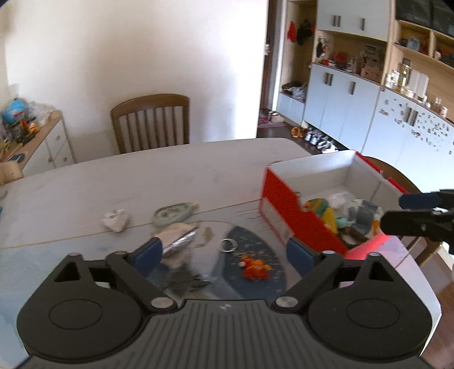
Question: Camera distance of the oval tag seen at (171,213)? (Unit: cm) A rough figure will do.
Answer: approx. 40 centimeters

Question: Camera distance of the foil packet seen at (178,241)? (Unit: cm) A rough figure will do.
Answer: approx. 30 centimeters

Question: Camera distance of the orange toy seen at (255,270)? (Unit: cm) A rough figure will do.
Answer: approx. 31 centimeters

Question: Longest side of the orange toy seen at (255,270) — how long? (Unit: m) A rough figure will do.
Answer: approx. 0.05 meters

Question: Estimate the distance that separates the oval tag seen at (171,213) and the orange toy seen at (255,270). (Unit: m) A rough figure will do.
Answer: approx. 0.19 meters

